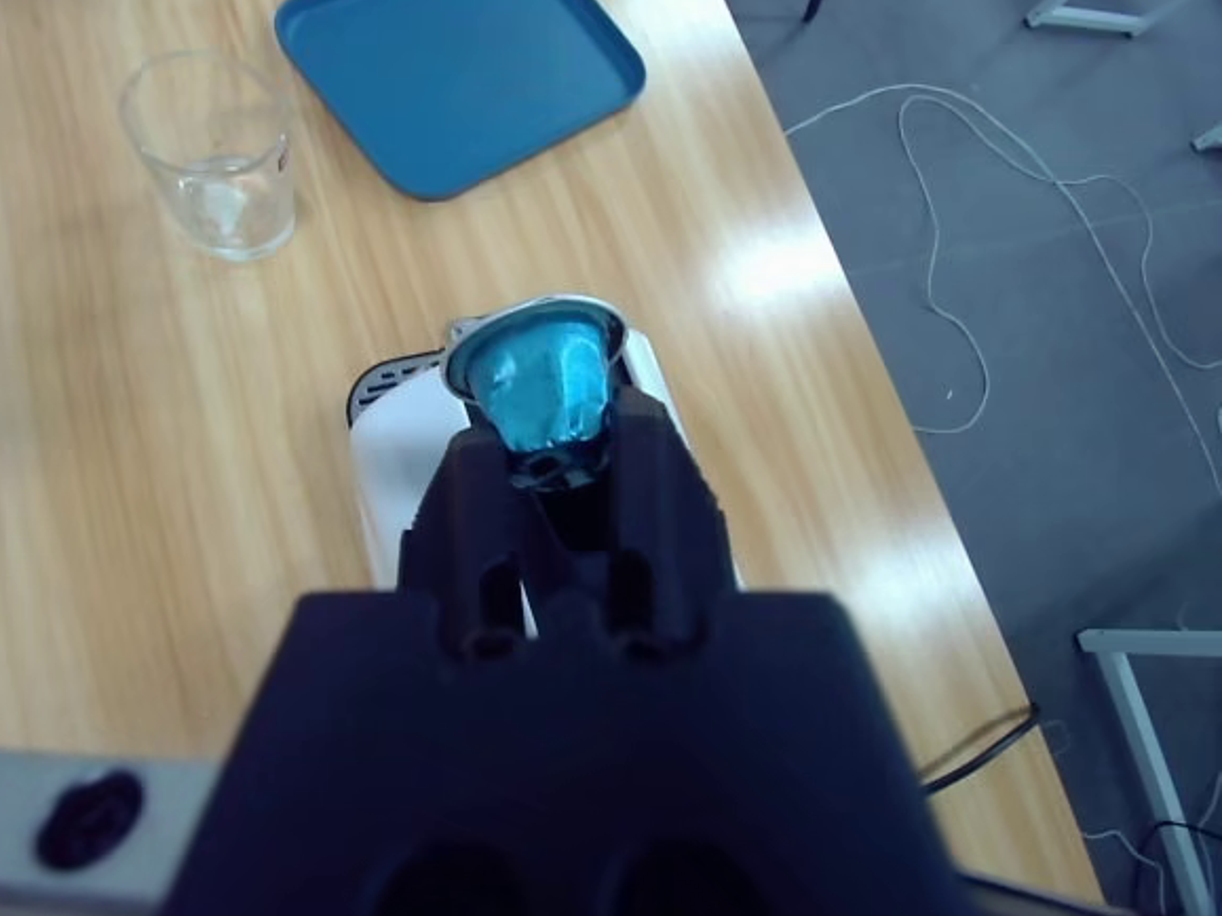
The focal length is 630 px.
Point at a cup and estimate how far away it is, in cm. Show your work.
Position in the image: (205, 121)
Edge pixels: (169, 53), (277, 247)
Span in pixels = sqrt((277 - 169)**2 + (247 - 53)**2) = 222 px
True span ~ 13.6 cm
Depth = focal length * true span / span in pixels = 630 * 13.6 / 222 = 38.6 cm
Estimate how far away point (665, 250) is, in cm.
46.9
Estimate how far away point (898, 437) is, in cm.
49.2
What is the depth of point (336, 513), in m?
0.349
